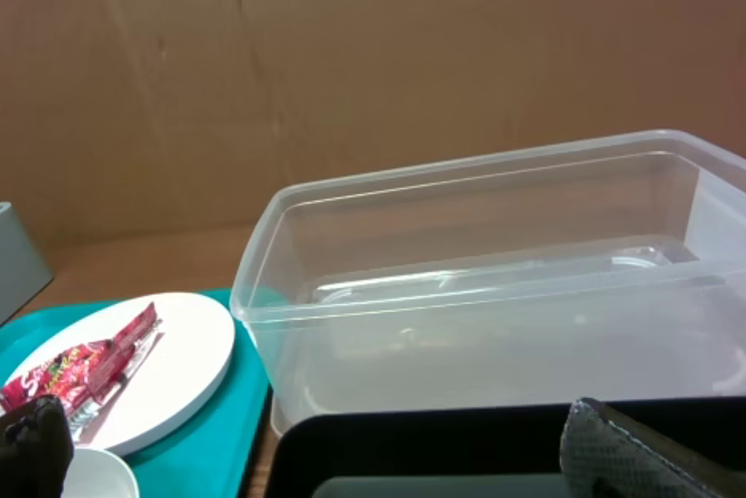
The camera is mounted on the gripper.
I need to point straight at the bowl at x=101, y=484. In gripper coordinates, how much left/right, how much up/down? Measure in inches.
4.8 inches left and 7.0 inches down
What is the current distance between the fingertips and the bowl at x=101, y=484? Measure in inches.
9.9 inches
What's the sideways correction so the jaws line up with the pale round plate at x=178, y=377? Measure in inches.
4.1 inches left
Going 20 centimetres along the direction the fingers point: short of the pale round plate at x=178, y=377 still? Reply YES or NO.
YES
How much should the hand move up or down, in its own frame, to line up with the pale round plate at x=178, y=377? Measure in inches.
7.5 inches down
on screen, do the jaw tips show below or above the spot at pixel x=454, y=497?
above
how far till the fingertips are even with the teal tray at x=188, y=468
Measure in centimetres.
16.1 centimetres
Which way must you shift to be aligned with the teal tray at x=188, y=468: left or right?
left
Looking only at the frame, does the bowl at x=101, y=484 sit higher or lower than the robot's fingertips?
lower
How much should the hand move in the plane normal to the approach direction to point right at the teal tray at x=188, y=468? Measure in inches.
3.2 inches left and 7.8 inches down
